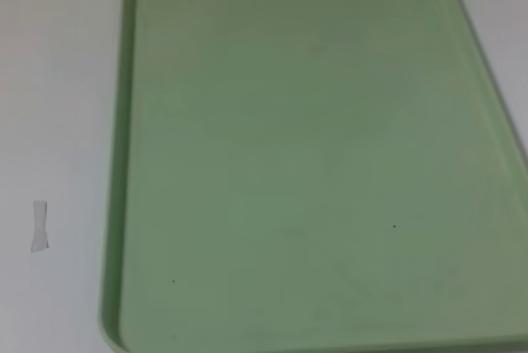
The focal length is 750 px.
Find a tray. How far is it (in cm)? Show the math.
Position in the image: (327, 148)
Edge pixels: (112, 172), (519, 142)
Size in the image = √((519 - 112)² + (172 - 142)²) = 408 px
Real size ≈ 27.5 cm
Depth = focal length × real size / size in the image = 750 × 27.5 / 408 = 50.6 cm
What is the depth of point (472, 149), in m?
0.519
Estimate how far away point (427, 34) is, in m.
0.597
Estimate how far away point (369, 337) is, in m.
0.429
